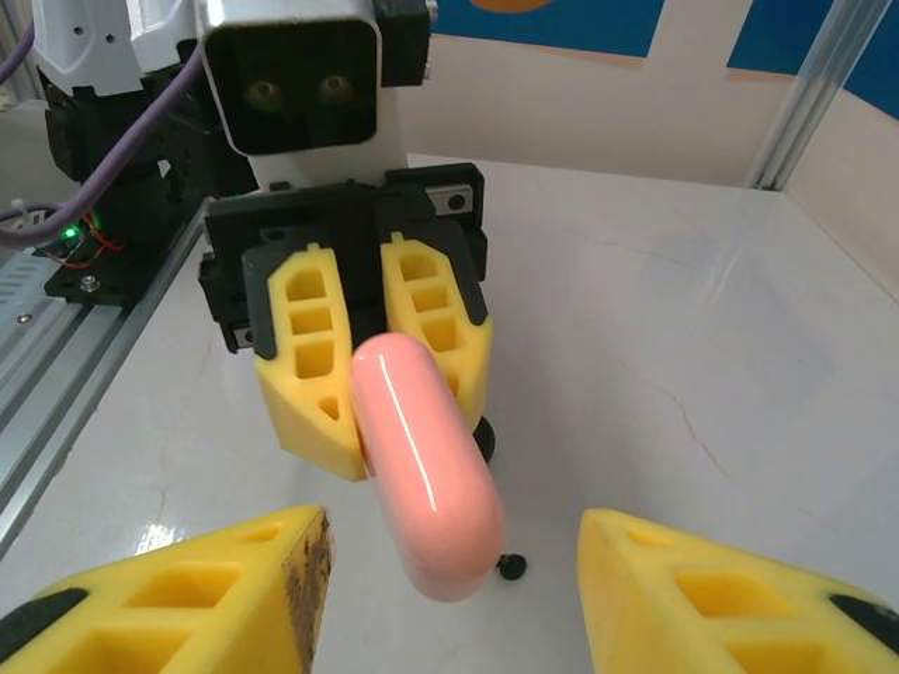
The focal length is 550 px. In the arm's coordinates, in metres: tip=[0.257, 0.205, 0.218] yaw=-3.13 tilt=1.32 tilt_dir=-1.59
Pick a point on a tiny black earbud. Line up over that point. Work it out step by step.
Tiny black earbud: pixel (513, 567)
Where the gripper would land: (444, 572)
Error right in the picture ≈ 0.059 m
Error up in the picture ≈ 0.093 m
Picture right, in the arm's axes = (cos(yaw), sin(yaw)) = (cos(-3.13), sin(-3.13)) = (-1.000, -0.012)
Picture up, in the arm's axes = (-sin(yaw), cos(yaw)) = (0.012, -1.000)
Move = error right * picture right + error up * picture up = 0.059 * (-1.000, -0.012) + 0.093 * (0.012, -1.000) = (-0.058, -0.094) m
New position = tip + move = (0.257, 0.205) + (-0.058, -0.094) = (0.199, 0.111) m
Distance to move = sqrt((-0.058)^2 + (-0.094)^2) = 0.110 m
Already lined up (within 0.02 m)? 0.110 >= 0.02, so no
